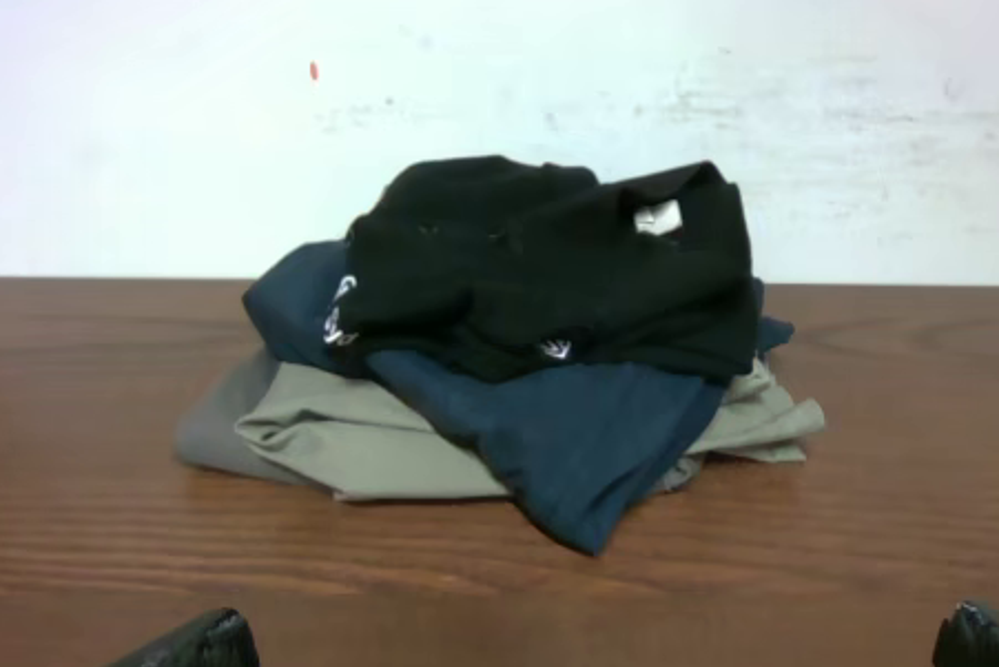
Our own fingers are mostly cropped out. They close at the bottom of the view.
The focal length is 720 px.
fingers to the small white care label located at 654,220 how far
355 mm

